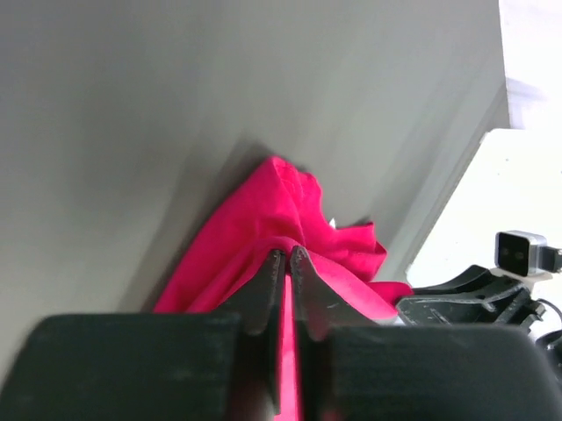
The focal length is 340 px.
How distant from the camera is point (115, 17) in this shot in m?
0.098

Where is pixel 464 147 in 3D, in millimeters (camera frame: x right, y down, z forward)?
(244, -86, 462)

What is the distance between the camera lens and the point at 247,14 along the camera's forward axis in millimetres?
128

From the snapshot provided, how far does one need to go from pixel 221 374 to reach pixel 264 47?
13.7cm

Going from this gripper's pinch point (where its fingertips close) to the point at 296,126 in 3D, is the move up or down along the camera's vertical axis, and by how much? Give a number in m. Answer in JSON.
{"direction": "up", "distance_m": 0.064}

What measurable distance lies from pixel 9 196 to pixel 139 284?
6.8 cm

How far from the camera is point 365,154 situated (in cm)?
25.6

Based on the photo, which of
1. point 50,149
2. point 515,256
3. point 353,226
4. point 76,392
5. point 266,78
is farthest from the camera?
point 515,256

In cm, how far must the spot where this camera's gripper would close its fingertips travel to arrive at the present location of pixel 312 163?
7.9

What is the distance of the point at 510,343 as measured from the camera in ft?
0.106

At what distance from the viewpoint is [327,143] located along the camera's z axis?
0.212m

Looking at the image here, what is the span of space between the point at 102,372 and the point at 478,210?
0.774m

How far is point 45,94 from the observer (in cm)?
9.5

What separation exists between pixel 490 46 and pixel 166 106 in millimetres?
347

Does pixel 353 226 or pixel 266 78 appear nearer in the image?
pixel 266 78

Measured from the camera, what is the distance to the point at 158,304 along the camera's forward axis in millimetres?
168

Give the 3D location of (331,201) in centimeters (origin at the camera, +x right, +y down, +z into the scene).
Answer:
(3.4, -0.7, 25.4)

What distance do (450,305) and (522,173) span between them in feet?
1.599

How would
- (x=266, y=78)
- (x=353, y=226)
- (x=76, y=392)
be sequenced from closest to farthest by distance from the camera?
1. (x=76, y=392)
2. (x=266, y=78)
3. (x=353, y=226)

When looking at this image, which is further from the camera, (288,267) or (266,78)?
(266,78)

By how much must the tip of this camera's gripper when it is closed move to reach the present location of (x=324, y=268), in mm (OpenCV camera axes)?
(20, 13, 40)

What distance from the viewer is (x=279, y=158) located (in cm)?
18.5

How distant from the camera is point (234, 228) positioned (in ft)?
0.528

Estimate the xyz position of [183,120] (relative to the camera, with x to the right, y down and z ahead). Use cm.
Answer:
(-3.9, -3.5, 13.1)

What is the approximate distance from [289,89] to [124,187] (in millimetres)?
88

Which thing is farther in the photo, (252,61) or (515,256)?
(515,256)

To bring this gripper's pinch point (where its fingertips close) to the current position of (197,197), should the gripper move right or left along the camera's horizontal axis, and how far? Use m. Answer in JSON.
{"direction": "left", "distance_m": 0.041}
